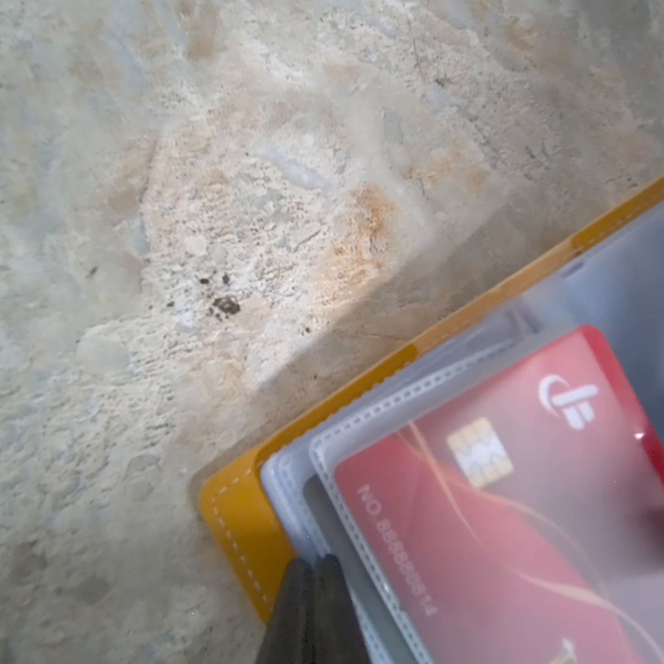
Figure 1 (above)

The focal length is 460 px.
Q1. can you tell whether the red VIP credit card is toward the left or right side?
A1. right

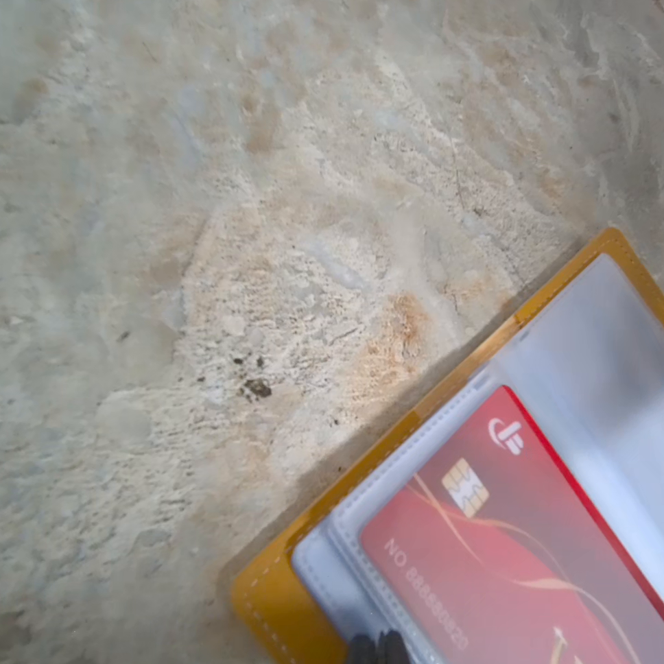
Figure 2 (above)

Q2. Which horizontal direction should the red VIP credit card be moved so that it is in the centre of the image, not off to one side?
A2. left

